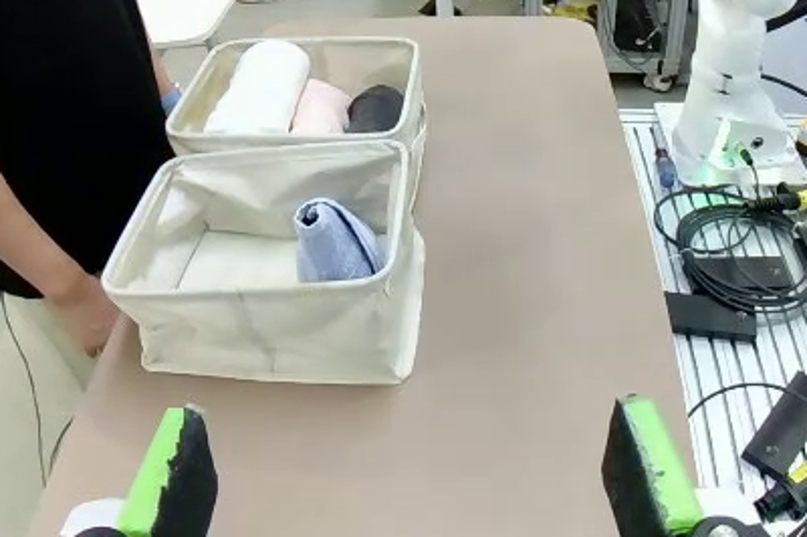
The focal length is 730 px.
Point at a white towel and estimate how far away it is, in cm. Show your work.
Pixel: (257, 105)
Edges: (230, 80), (296, 104)
Size in pixels = sqrt((296 - 230)^2 + (104 - 80)^2) = 70 px
Actual size: about 8.7 cm
Distance from the camera = focal length * actual size / size in pixels = 730 * 8.7 / 70 = 90.7 cm
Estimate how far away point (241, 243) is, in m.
0.842
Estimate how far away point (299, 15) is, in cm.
355.2
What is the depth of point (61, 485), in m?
0.614
